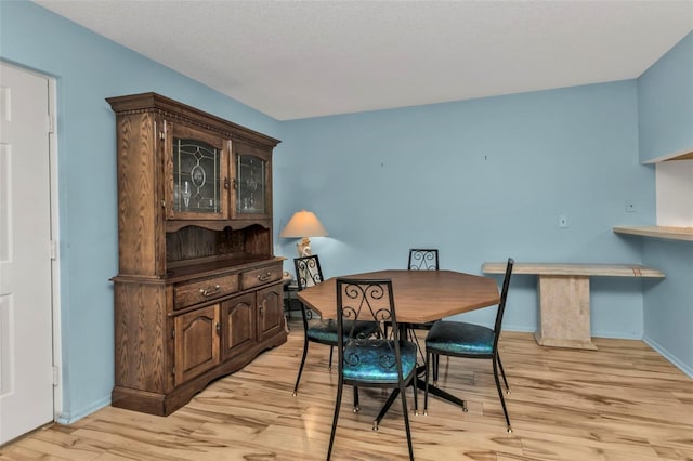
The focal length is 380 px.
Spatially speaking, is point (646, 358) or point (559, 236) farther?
point (559, 236)

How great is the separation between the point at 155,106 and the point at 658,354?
4320mm

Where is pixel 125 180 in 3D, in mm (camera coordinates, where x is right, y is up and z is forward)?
(-1423, 324, 2473)

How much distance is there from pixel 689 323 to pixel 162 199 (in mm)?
3842

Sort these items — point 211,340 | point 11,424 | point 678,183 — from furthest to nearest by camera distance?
point 678,183 > point 211,340 > point 11,424

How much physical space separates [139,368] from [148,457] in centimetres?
64

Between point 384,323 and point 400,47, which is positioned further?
point 400,47

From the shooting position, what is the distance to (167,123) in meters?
2.44

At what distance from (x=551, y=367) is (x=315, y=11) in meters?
3.07

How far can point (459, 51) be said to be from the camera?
2846mm

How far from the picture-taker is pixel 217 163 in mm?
2918

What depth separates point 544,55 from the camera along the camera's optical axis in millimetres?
2967

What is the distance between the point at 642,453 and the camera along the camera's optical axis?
1.91 meters

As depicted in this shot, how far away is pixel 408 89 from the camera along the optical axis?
3676 mm

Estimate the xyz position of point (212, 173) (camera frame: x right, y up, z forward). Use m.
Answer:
(-1.00, 0.43, 2.89)

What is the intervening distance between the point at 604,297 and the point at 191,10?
4.20 metres

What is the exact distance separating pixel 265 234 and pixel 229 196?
70 centimetres

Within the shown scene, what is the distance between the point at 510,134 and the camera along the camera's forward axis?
394 cm

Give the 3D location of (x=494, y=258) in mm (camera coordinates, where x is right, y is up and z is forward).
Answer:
(1546, -289, 4023)

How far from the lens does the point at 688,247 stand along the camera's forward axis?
288 cm

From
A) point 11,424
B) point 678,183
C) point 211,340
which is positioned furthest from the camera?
point 678,183

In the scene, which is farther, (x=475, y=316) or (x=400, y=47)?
(x=475, y=316)

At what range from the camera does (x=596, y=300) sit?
376 centimetres
